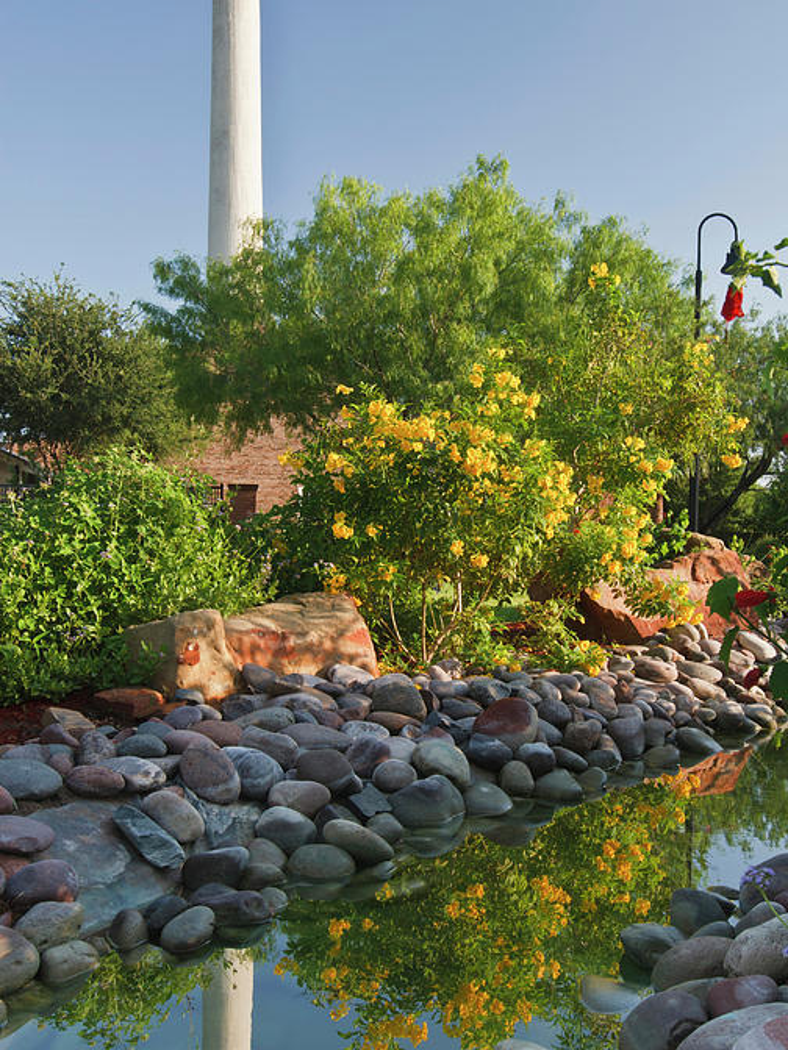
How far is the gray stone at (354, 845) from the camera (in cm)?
451.6
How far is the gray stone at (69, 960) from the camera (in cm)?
347.3
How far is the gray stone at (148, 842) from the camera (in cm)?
415.6
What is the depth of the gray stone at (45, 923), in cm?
356.6
